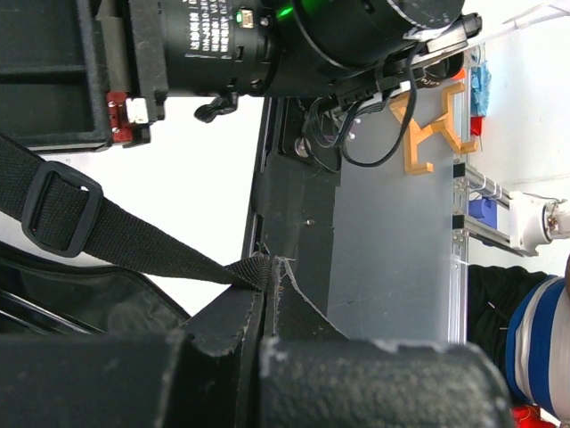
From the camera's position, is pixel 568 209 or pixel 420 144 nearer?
pixel 420 144

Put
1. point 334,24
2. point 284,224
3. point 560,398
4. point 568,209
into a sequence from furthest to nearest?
point 568,209, point 560,398, point 284,224, point 334,24

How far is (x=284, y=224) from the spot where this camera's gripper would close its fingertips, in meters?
0.375

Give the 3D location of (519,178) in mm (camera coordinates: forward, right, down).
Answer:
(2192, 1343, -201)

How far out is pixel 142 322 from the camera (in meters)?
0.388

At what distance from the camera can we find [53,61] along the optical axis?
0.443 ft

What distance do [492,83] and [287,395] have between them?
2850 millimetres

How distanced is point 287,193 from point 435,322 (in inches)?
17.76

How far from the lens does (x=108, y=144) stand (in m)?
0.141

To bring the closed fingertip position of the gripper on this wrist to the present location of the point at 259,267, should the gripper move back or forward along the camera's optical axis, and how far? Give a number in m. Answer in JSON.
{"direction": "back", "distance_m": 0.024}

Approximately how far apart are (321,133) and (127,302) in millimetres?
344

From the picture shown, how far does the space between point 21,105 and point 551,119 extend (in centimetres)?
263.7

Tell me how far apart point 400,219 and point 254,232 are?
0.337 m

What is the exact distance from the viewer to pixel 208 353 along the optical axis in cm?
4.1

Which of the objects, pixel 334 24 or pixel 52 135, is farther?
pixel 334 24

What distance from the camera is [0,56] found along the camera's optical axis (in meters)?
0.129

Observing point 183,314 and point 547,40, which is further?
point 547,40

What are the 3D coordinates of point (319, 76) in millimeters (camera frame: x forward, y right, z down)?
(203, 18, -72)

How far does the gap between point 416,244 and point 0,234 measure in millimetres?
649

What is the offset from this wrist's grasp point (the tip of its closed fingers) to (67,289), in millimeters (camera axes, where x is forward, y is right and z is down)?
(196, -191, 49)

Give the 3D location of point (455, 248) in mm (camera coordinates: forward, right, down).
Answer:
(846, 376, 76)

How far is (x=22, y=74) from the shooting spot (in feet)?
0.427

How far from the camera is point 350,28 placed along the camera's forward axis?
15.7 centimetres

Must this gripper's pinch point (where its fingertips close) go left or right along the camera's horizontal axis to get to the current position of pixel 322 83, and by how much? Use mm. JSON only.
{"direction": "right", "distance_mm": 26}

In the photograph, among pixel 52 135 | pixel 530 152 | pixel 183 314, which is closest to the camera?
pixel 52 135

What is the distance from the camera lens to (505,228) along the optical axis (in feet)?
3.300

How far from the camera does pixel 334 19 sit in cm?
15.7
